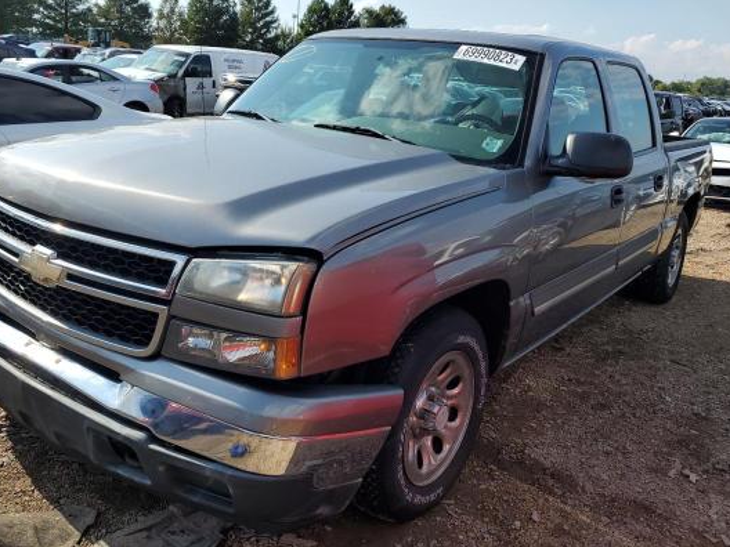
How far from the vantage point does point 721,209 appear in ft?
39.9

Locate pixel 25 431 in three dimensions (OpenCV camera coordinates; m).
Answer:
(-1.47, 0.68, 3.09)

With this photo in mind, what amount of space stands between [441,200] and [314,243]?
2.26ft

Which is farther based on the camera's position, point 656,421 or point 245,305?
point 656,421

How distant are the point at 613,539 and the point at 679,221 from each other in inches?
147

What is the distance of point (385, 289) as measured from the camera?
7.14 ft

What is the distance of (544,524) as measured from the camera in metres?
2.89

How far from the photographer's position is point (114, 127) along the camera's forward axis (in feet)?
10.3

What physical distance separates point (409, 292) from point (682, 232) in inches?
183

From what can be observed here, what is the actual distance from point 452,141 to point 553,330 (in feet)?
3.96

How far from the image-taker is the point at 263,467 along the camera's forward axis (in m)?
1.99

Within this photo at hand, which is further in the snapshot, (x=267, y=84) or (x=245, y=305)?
(x=267, y=84)

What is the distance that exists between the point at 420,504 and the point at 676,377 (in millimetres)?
2589

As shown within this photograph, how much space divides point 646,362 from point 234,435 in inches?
142

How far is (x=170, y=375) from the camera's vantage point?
2.02m

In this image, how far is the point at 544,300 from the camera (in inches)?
132

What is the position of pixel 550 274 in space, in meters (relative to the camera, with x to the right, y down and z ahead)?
(0.86, 0.00, 3.35)

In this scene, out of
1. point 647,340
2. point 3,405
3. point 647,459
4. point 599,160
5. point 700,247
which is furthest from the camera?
point 700,247

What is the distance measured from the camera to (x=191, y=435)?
1.98 metres

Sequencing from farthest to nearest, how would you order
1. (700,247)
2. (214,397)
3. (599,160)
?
(700,247), (599,160), (214,397)

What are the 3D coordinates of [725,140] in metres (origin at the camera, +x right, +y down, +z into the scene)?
(6.50, -2.41, 13.15)

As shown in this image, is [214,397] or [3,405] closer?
[214,397]

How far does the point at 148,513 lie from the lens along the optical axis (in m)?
2.66
